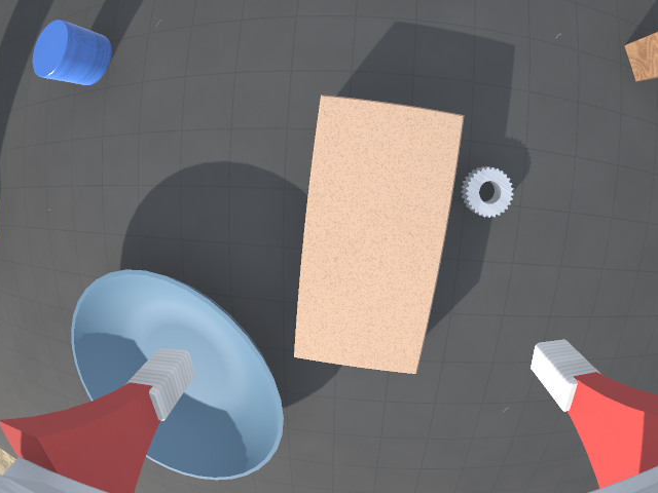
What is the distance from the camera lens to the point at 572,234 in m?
0.20

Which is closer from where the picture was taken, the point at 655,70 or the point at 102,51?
the point at 655,70

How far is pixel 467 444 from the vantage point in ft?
0.79

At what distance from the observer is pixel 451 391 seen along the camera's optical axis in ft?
0.76

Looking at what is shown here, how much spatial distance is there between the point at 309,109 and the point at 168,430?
27.0cm

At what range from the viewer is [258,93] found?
205mm

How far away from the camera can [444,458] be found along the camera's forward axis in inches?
9.75

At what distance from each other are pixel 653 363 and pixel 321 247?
29.1cm

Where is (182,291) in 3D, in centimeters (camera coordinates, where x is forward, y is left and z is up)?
(21.9, 9.4, -2.8)

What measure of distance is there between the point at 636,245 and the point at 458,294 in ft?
0.46

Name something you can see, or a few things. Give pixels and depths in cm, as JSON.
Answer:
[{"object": "cylinder", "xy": [71, 53], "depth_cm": 17.3}, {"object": "box", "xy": [374, 231], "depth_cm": 18.1}, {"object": "bowl", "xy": [223, 387], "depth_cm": 25.2}, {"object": "gear", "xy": [498, 196], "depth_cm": 19.1}]

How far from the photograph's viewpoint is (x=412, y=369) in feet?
0.64

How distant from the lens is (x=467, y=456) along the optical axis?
0.24 metres

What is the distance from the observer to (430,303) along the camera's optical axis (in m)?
0.19

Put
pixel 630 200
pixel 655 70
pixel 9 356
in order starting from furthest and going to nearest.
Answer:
pixel 9 356
pixel 630 200
pixel 655 70

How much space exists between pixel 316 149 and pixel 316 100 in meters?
0.04

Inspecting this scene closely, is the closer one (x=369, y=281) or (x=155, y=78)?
(x=369, y=281)

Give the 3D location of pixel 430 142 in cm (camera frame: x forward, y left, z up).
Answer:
(16.8, -4.9, 5.1)
